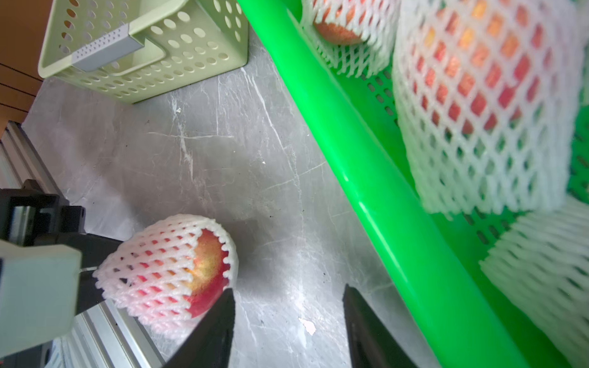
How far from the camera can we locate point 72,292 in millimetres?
84

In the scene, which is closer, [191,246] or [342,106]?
[342,106]

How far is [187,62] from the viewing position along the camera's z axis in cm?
20.5

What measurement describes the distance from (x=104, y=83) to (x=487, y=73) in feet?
1.078

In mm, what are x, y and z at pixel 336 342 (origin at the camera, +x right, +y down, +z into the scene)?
(30, 104, 151)

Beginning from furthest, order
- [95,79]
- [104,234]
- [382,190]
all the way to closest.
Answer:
[104,234] > [95,79] > [382,190]

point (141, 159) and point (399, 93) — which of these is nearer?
point (399, 93)

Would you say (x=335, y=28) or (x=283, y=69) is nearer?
(x=283, y=69)

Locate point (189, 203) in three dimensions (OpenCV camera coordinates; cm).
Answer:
(-11.0, 1.9, 21.8)

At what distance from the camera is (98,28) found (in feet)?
0.832

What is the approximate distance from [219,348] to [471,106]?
5.05 inches

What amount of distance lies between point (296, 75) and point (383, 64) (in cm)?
8.8

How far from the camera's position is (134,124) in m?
0.273

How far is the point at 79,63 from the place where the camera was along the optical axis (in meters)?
0.183

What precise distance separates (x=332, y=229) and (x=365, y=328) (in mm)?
92

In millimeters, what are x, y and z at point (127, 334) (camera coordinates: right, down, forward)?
(-181, 152, 227)

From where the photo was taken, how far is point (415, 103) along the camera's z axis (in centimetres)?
9.8

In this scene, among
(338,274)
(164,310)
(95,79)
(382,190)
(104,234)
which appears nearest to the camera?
(382,190)

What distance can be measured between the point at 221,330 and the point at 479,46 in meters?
0.136

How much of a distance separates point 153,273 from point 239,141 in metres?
0.125

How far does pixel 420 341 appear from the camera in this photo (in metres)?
0.135

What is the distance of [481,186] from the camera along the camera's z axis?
0.291 feet

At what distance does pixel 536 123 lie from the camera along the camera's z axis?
0.073m
